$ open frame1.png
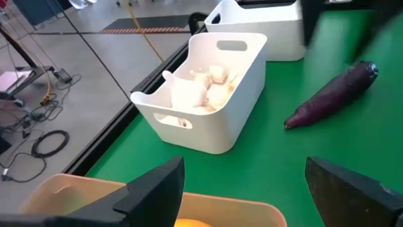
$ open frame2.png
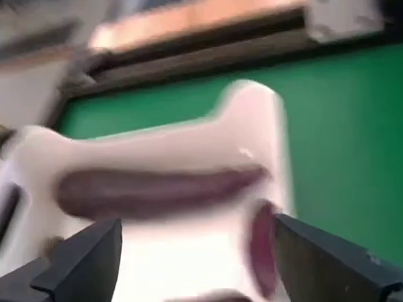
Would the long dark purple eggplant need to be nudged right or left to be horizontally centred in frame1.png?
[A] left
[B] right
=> A
